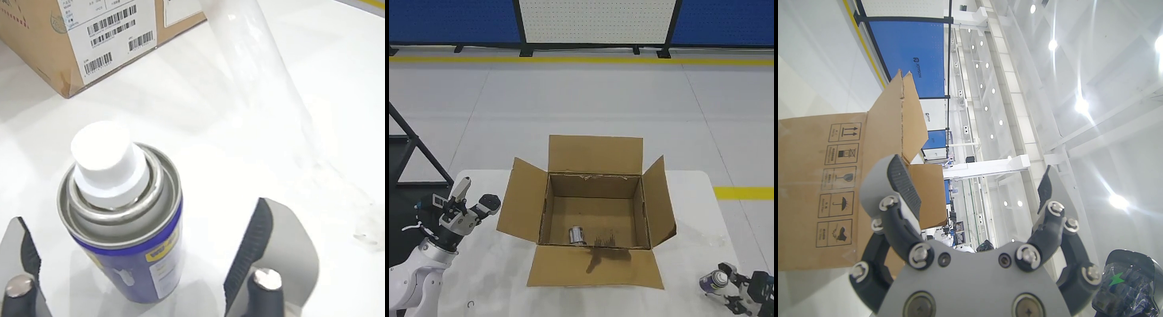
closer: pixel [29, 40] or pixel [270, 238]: pixel [270, 238]
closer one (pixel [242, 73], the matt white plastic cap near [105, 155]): matt white plastic cap near [105, 155]
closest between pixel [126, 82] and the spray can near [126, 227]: spray can near [126, 227]
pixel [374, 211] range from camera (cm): 19.3
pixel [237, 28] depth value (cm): 20.4
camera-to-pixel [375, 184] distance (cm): 20.7
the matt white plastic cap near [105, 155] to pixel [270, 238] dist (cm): 6.0
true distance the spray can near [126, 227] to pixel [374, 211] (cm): 18.3
